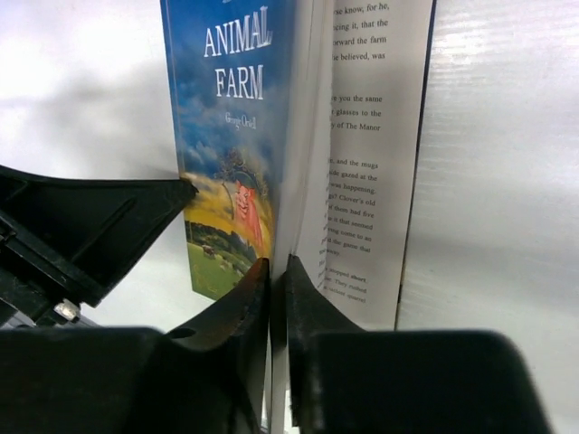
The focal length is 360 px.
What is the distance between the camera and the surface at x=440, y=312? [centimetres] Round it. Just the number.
16
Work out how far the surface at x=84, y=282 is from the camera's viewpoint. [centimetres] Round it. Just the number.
17
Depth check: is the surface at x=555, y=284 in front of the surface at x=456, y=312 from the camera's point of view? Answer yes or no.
yes
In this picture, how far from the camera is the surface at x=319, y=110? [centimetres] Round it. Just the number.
15
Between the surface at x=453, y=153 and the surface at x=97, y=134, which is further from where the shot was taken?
surface at x=97, y=134
